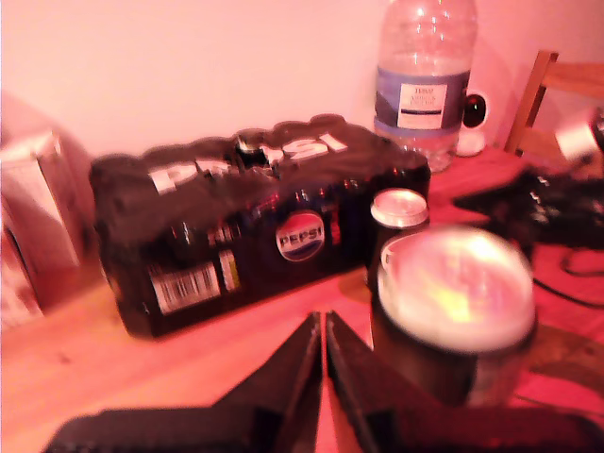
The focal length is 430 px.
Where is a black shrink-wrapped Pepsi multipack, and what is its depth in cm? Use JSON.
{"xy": [256, 217], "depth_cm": 44.4}
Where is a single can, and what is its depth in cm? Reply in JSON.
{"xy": [399, 215], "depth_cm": 43.5}
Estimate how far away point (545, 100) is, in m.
1.066
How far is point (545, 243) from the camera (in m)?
0.366
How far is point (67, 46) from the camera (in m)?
0.530
